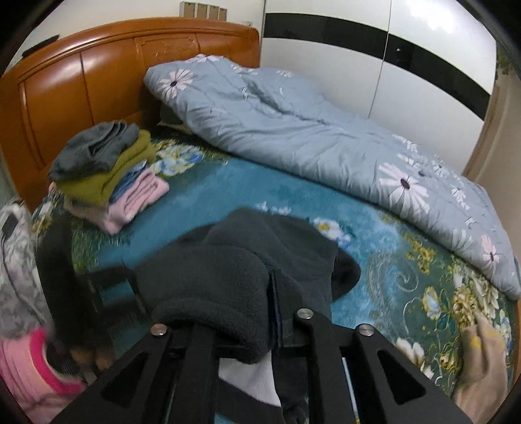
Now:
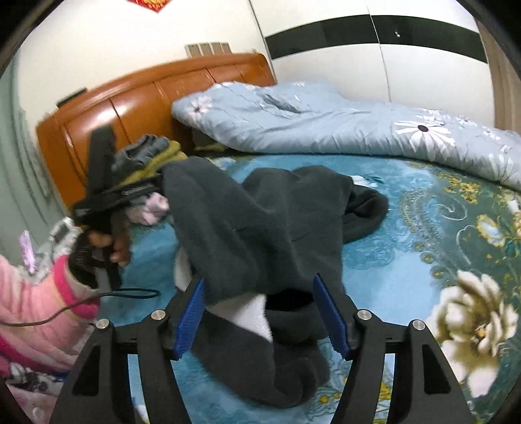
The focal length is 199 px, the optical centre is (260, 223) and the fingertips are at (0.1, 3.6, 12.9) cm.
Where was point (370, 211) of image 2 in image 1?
[345, 277]
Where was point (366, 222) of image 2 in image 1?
[340, 287]
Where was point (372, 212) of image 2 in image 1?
[346, 278]
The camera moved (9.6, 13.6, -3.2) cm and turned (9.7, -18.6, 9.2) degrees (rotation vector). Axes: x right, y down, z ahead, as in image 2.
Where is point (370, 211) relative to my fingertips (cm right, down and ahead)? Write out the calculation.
In image 1: (345, 277)
Lens distortion: too large to triangulate
Depth by eye: about 27.8 cm
Right of the camera: about 17.3 cm
Down from the camera: about -1.9 cm
From the fingertips = (right, down, depth) - fingertips = (17.3, -1.9, 27.8) - (0.1, 3.6, 12.9) = (17.2, -5.5, 14.9) cm
Is that point where the fingertips would close? no
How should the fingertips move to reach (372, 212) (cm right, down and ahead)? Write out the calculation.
In image 1: (346, 278)
Lens distortion: too large to triangulate
Depth by eye: about 27.6 cm
Right of the camera: about 17.7 cm
Down from the camera: about -1.8 cm
From the fingertips = (right, down, depth) - fingertips = (17.7, -1.8, 27.6) - (0.1, 3.6, 12.9) = (17.6, -5.4, 14.7) cm
Is that point where the fingertips would close? no
